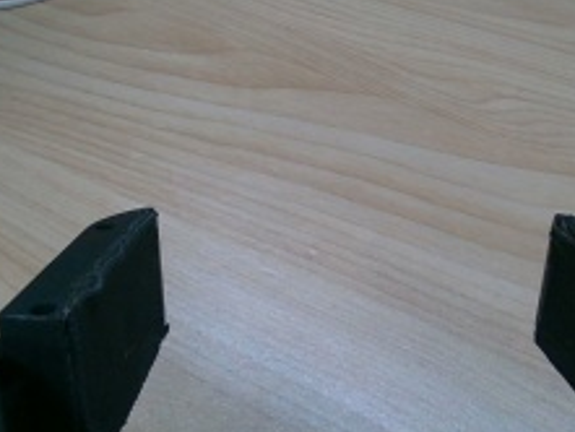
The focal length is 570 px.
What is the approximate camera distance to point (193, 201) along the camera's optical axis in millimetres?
167

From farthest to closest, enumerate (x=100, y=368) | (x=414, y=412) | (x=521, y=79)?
(x=521, y=79), (x=414, y=412), (x=100, y=368)

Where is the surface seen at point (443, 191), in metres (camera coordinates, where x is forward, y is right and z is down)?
(0.175, 0.049, -0.008)

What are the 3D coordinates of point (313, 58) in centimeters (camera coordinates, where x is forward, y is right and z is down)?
(21.9, 1.0, -6.1)

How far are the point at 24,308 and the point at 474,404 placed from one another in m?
0.10

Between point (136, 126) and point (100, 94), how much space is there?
0.02m

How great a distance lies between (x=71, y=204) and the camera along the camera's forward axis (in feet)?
0.54

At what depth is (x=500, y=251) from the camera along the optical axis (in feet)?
0.53

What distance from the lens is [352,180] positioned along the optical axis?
0.18 meters

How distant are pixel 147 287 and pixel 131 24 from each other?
0.548ft

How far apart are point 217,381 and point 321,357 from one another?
0.083ft

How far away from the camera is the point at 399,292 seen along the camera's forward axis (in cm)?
15.0

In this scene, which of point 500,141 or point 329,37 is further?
point 329,37

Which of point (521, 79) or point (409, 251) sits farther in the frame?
point (521, 79)

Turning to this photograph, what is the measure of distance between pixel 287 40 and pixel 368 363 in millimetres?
141

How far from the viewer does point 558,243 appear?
0.09m

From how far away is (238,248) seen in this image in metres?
0.16

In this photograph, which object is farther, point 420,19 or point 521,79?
point 420,19

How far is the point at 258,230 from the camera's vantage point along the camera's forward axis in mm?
161

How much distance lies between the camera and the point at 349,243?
16.0 cm

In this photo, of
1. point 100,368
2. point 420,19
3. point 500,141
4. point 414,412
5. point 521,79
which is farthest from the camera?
point 420,19

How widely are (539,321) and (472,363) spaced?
43mm

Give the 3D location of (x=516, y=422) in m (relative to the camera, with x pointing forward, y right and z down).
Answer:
(0.128, 0.053, 0.048)
